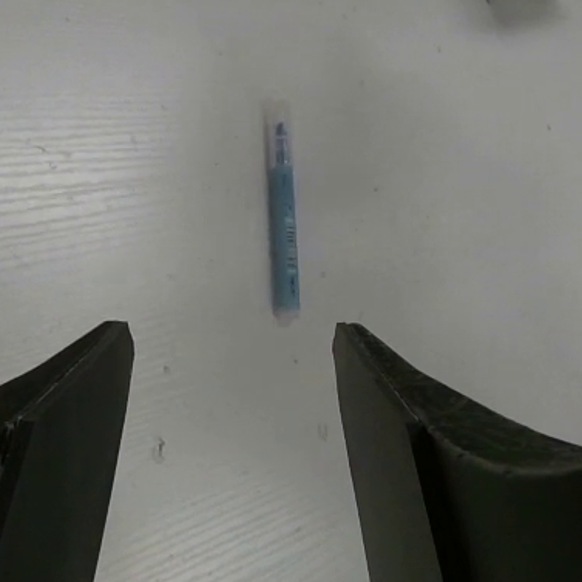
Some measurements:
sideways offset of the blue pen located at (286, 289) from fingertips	22 millimetres to the right
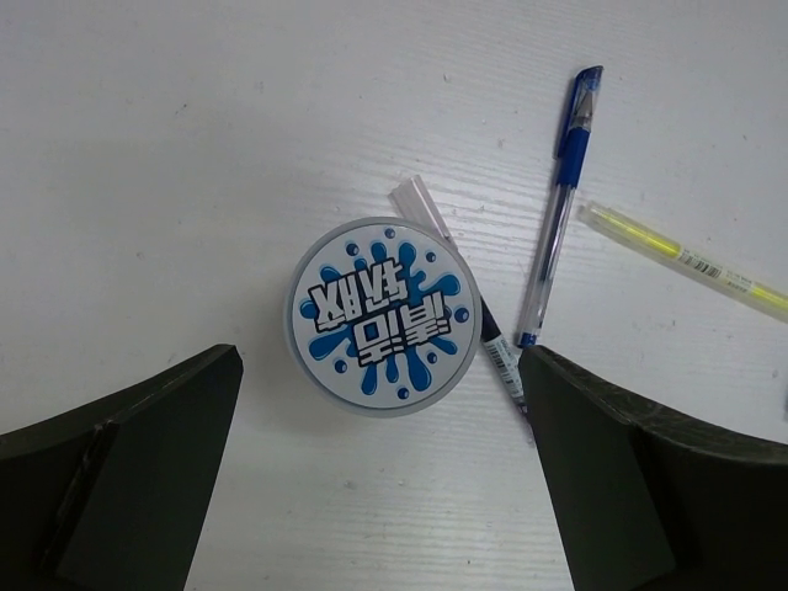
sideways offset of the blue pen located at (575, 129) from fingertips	94 millimetres to the right
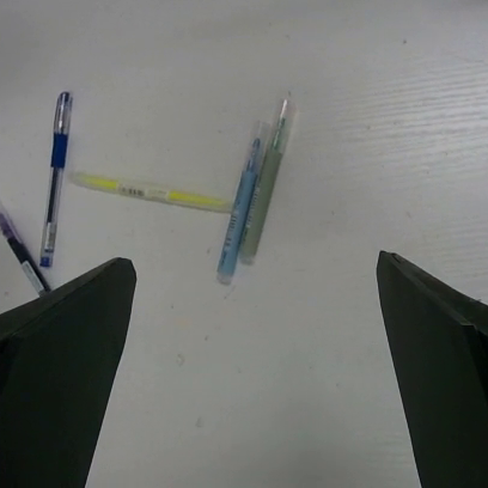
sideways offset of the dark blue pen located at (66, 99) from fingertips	170 millimetres to the left
